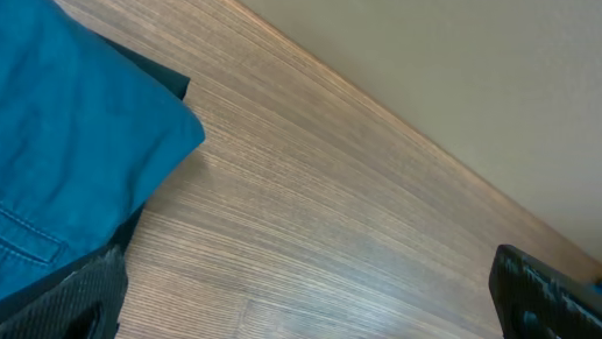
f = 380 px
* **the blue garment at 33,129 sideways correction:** left: 6.1 in
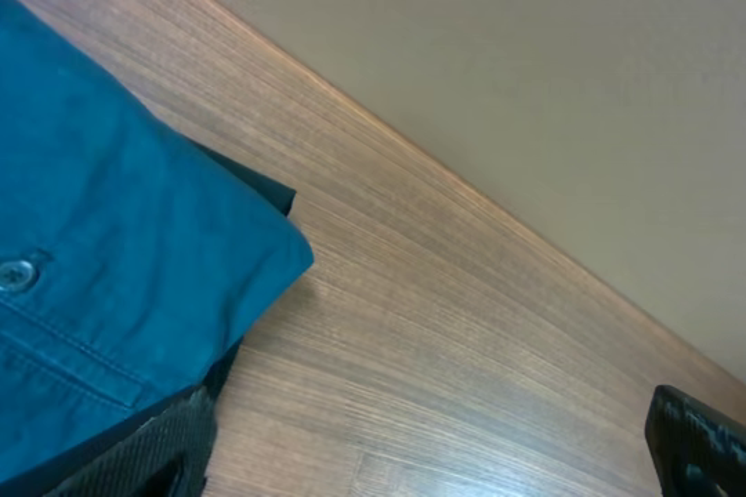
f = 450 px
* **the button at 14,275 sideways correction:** left: 7.0 in
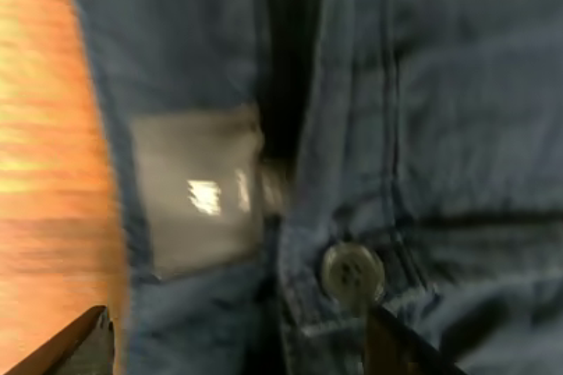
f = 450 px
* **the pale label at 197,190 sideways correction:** left: 0.4 in
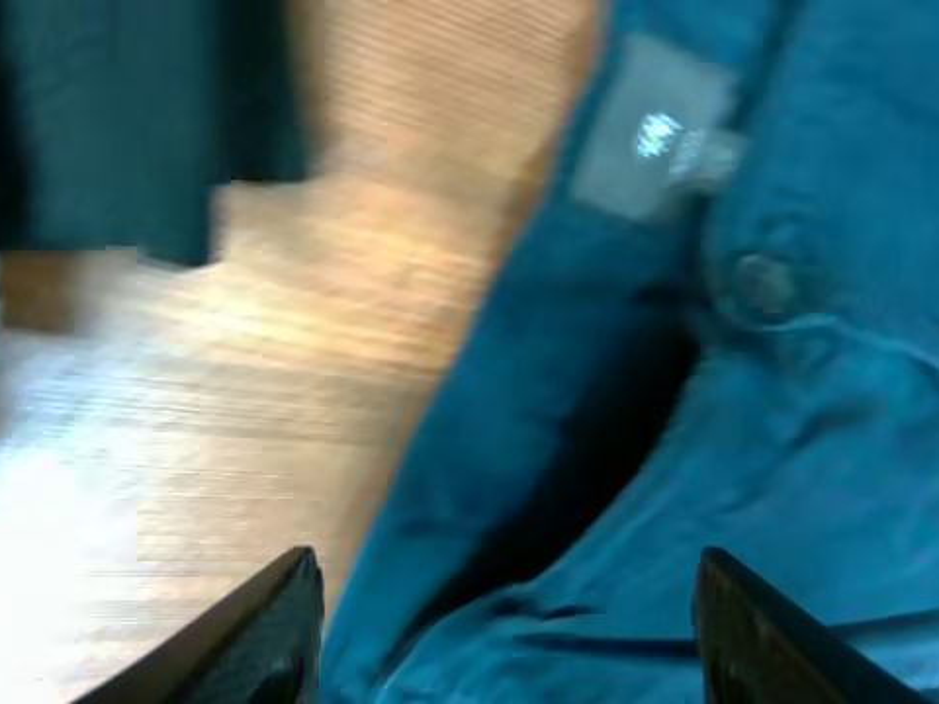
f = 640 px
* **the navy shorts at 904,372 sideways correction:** right: 5.2 in
